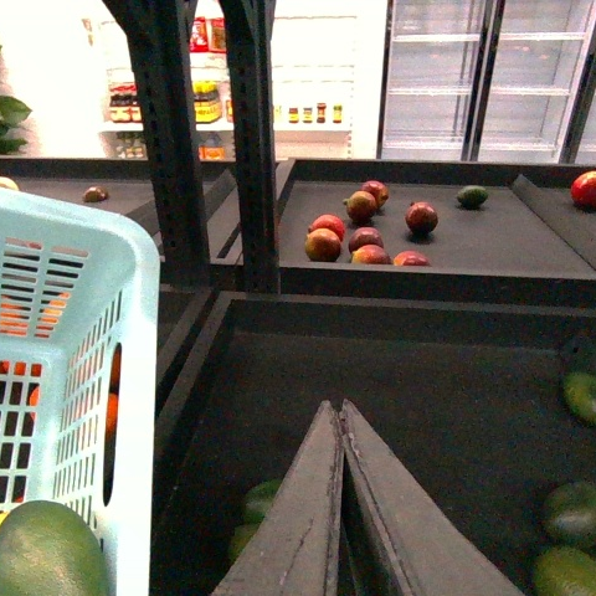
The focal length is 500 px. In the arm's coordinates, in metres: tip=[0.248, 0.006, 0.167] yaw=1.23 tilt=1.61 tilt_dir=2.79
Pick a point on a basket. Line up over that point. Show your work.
Basket: pixel (37, 275)
Where the gripper would land: below the picture
Offset right in the picture ≈ -0.192 m
Offset up in the picture ≈ 0.253 m
Picture right, in the arm's axes = (cos(yaw), sin(yaw)) = (cos(1.23), sin(1.23)) = (0.334, 0.942)
Picture up, in the arm's axes = (-sin(yaw), cos(yaw)) = (-0.942, 0.334)
Move = offset right × picture right + offset up × picture up = -0.192 × (0.334, 0.942) + 0.253 × (-0.942, 0.334) = (-0.302, -0.096) m
Target = tip + move = (0.248, 0.006) + (-0.302, -0.096) = (-0.054, -0.090) m
Distance to move = √((-0.302)² + (-0.096)²) = 0.317 m
Lined up before moving (within 0.02 m)? 0.317 ≥ 0.02, so no
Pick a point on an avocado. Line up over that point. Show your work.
Avocado: pixel (46, 551)
Where the gripper would land: below the picture
Offset right in the picture ≈ -0.144 m
Offset up in the picture ≈ 0.096 m
Picture right, in the arm's axes = (cos(yaw), sin(yaw)) = (cos(1.23), sin(1.23)) = (0.334, 0.942)
Picture up, in the arm's axes = (-sin(yaw), cos(yaw)) = (-0.942, 0.334)
Move = offset right × picture right + offset up × picture up = -0.144 × (0.334, 0.942) + 0.096 × (-0.942, 0.334) = (-0.139, -0.104) m
Target = tip + move = (0.248, 0.006) + (-0.139, -0.104) = (0.109, -0.098) m
Distance to move = √((-0.139)² + (-0.104)²) = 0.174 m
Lined up before moving (within 0.02 m)? 0.174 ≥ 0.02, so no
